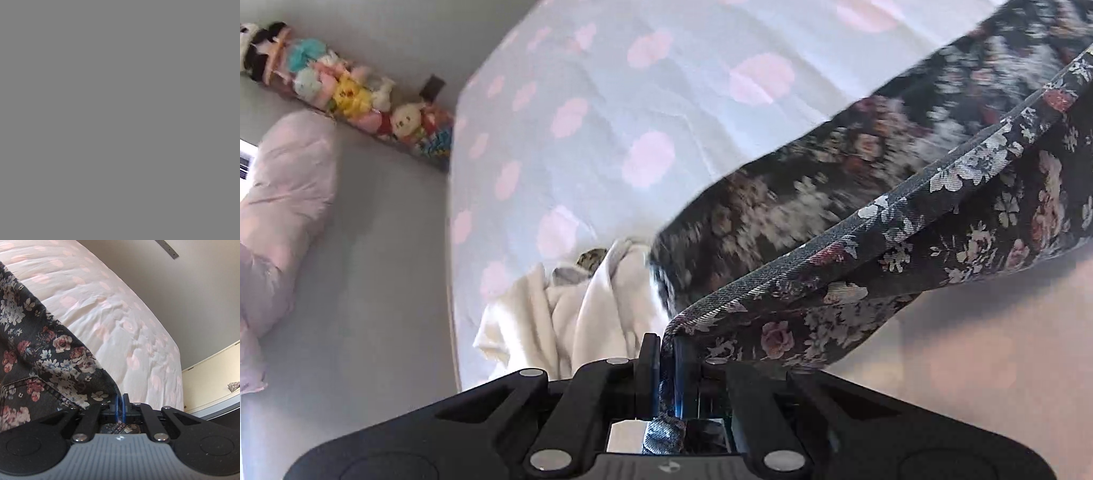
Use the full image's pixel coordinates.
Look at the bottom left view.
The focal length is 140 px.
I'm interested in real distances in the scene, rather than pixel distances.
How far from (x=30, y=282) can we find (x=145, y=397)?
1.708ft

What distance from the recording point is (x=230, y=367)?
51.25 inches

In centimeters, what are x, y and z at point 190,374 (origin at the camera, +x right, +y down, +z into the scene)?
(102.8, 20.9, 183.3)

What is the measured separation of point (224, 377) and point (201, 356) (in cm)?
52.9

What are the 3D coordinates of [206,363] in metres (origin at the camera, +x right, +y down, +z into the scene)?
(1.237, 0.033, 1.703)

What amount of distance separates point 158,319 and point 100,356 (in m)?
1.484

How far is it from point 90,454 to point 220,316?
193.6 cm

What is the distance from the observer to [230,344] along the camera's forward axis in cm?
149.6

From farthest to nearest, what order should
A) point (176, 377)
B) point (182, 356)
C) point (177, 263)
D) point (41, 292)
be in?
point (182, 356), point (177, 263), point (176, 377), point (41, 292)

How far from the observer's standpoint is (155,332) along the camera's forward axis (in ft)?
2.627

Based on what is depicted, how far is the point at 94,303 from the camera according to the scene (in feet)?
1.566

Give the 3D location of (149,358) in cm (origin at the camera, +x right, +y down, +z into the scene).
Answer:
(12.4, -0.7, 58.0)

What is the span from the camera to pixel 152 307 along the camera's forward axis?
1.598 meters

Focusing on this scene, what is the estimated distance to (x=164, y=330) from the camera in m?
0.994

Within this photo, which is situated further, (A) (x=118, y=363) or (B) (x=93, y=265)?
(B) (x=93, y=265)

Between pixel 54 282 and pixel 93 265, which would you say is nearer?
pixel 54 282

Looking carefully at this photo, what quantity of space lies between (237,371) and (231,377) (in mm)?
118

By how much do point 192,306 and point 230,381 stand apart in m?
0.990

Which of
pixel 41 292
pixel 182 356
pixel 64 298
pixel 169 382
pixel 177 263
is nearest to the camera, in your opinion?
pixel 41 292

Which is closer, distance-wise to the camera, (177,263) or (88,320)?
(88,320)

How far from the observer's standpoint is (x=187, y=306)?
57.12 inches

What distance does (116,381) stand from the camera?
381 mm

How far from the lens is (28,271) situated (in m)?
0.308
